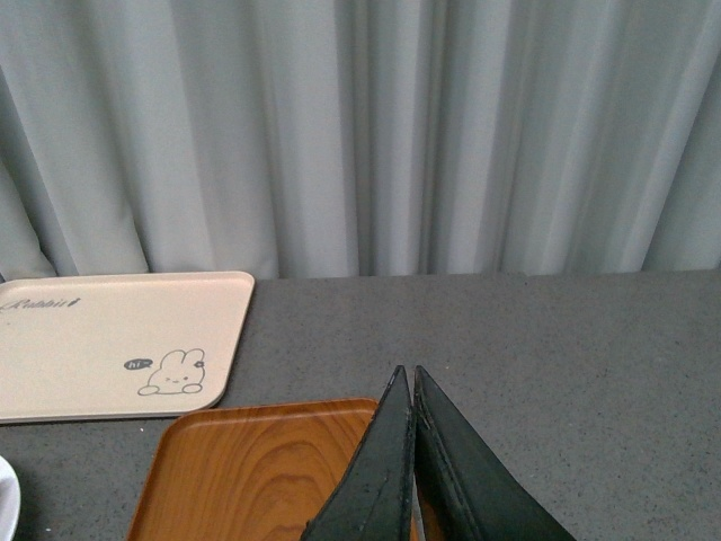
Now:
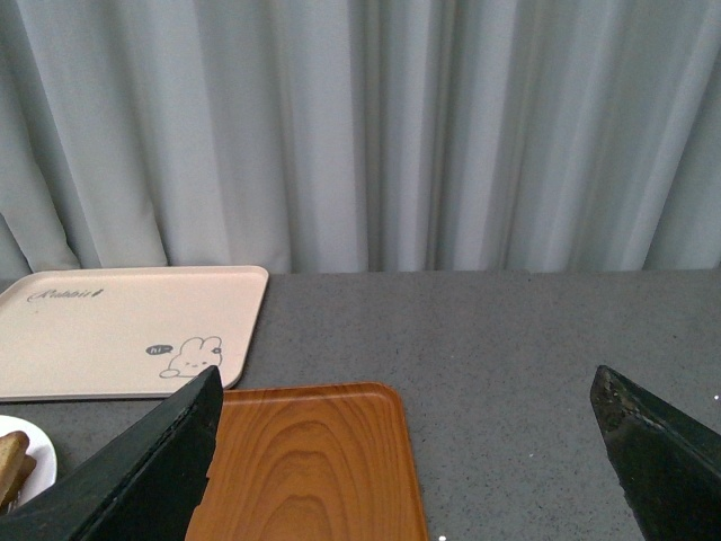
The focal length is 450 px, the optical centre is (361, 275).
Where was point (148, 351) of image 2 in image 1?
[126, 365]
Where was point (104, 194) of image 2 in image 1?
[78, 199]
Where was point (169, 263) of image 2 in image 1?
[150, 269]
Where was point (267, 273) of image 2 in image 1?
[253, 279]
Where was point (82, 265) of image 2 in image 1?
[58, 272]
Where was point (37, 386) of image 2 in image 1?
[6, 406]
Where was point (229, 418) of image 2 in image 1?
[211, 440]
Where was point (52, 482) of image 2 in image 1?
[15, 521]
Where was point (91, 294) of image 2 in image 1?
[67, 304]
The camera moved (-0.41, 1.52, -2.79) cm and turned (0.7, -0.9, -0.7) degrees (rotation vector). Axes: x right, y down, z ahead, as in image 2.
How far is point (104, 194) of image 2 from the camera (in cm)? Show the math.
Match in image 1: (78, 199)
Lens distortion: small
With the camera's turn undone = (78, 199) rotated by (-0.7, 0.9, 0.7) degrees = (89, 202)
Parallax in x = 89 − 104 = -15 px
Pixels from centre = 89 − 361 = -272 px
Depth = (focal length × move right − pixels from centre × move ahead) / parallax = (450 × (-0.41) − (-272) × (-2.79)) / (-15) = (-184.5 − 758.88) / (-15) = -943.38 / (-15) = 62.9 cm
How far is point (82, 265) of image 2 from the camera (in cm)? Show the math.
Match in image 1: (58, 272)
Lens distortion: small
With the camera's turn undone = (58, 272) rotated by (-0.7, 0.9, 0.7) degrees = (68, 274)
Parallax in x = 68 − 82 = -14 px
Pixels from centre = 68 − 361 = -293 px
Depth = (focal length × move right − pixels from centre × move ahead) / parallax = (450 × (-0.41) − (-293) × (-2.79)) / (-14) = (-184.5 − 817.47) / (-14) = -1001.97 / (-14) = 71.6 cm
